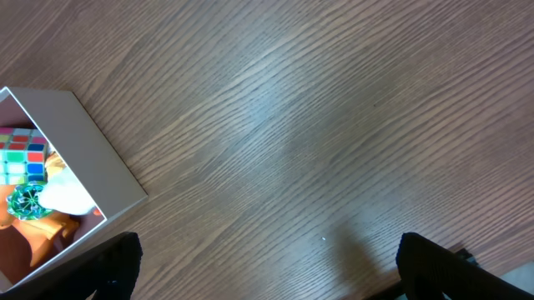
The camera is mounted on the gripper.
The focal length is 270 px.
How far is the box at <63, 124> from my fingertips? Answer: Estimated at 36.2 centimeters.
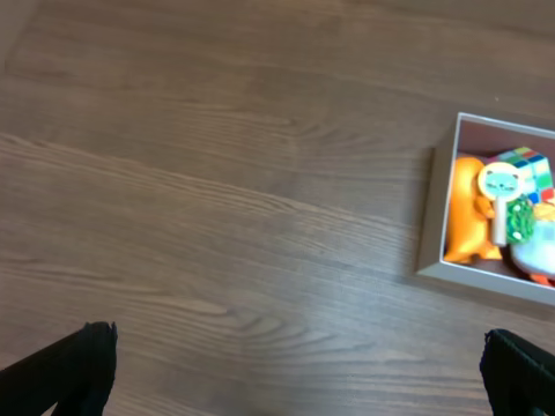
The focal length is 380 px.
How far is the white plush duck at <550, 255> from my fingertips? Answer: Estimated at 43.9 centimeters.
